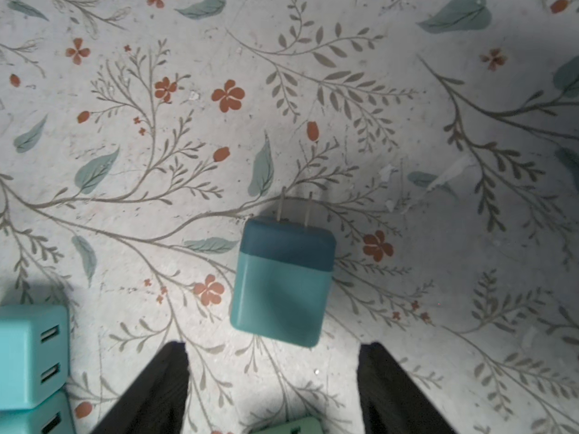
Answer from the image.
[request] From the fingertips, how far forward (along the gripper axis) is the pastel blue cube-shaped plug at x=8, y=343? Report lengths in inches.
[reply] 1.4 inches
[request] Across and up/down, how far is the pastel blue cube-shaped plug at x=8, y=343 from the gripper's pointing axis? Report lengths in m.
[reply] Left: 0.129 metres, down: 0.042 metres
